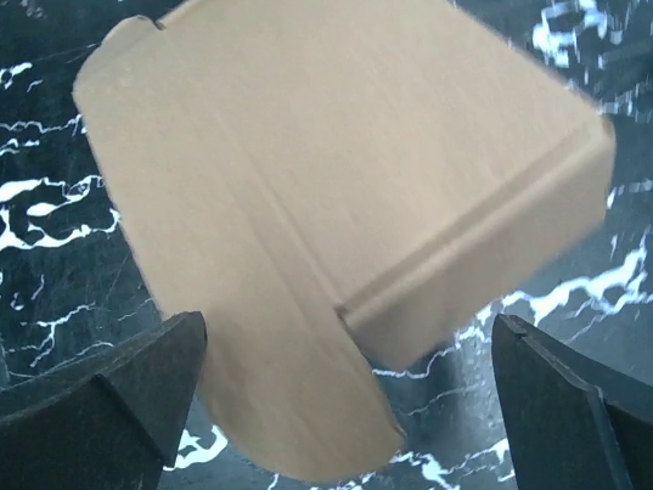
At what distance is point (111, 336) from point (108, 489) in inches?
7.68

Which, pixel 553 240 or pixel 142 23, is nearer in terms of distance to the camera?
pixel 553 240

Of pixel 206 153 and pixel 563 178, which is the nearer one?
pixel 563 178

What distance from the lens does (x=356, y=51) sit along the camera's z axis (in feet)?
0.617

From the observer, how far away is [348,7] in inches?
7.91

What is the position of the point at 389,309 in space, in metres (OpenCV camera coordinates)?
(0.018, 0.018, 0.144)

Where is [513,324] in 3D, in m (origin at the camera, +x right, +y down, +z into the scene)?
(0.047, 0.020, 0.128)

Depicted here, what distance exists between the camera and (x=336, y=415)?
142 millimetres

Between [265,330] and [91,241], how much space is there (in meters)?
0.172

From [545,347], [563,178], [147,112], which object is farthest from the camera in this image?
[147,112]

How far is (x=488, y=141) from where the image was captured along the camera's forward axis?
0.150 meters

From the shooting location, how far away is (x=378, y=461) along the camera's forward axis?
14.0 cm

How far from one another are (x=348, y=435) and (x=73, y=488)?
0.073 m

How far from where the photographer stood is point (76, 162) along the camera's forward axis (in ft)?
0.963

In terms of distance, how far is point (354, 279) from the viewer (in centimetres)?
14.6

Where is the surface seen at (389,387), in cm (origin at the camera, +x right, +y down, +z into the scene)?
(3.2, 7.1, 25.7)

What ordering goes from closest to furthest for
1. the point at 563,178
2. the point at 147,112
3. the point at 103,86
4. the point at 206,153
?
the point at 563,178, the point at 206,153, the point at 147,112, the point at 103,86

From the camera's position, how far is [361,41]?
19.0 cm

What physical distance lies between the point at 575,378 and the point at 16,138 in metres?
0.309

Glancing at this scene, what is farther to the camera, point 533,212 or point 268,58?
point 268,58

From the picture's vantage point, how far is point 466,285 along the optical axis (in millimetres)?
152

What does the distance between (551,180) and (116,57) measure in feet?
0.649

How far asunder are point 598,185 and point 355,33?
101mm
